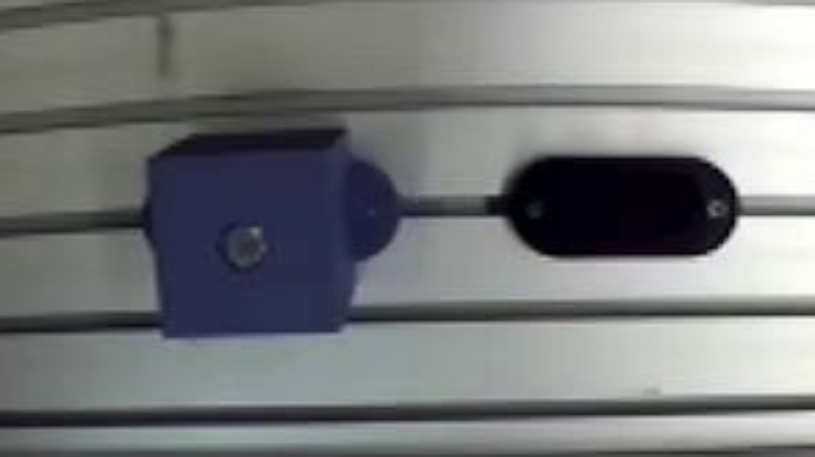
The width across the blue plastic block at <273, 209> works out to 79 millimeters.
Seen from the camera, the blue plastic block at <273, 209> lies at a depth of 407 millimeters.
